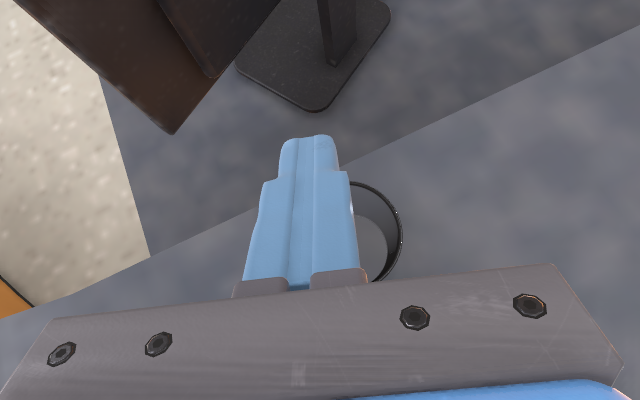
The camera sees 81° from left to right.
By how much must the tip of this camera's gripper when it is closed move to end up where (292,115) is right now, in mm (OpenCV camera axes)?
(-40, -119, 436)

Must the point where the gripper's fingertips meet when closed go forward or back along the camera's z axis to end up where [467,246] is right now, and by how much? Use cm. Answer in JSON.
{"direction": "forward", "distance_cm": 18.6}

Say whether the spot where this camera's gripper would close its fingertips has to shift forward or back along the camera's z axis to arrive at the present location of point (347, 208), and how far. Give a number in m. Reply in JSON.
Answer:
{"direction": "back", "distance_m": 0.050}

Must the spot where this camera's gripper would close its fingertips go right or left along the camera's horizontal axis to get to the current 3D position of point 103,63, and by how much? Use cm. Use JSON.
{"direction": "left", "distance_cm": 19.0}

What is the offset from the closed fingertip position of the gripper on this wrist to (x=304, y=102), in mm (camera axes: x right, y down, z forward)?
(-21, -137, 426)

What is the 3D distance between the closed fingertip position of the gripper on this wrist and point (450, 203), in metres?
0.235

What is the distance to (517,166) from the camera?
0.352 metres

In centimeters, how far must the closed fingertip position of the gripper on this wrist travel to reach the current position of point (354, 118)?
43.9

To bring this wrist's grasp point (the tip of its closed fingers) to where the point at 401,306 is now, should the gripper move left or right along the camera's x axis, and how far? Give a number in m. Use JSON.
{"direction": "right", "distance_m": 0.016}

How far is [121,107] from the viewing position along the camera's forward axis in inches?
24.95

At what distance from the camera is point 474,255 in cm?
33.6

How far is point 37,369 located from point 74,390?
10mm

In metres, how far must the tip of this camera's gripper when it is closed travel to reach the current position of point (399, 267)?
0.216

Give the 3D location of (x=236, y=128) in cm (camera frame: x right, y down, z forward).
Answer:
(-13.3, -11.4, 59.5)

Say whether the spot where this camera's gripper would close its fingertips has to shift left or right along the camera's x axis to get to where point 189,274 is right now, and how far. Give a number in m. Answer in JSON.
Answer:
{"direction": "left", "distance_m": 0.124}

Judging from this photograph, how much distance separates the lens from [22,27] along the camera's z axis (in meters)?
1.941

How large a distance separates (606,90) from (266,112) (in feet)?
1.418

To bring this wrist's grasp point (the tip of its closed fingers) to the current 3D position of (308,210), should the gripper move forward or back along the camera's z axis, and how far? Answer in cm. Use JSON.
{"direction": "back", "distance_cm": 4.7}

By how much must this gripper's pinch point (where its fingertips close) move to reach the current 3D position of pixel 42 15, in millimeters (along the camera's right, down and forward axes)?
(-198, -120, 118)

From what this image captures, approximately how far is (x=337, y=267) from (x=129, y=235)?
65.75 inches
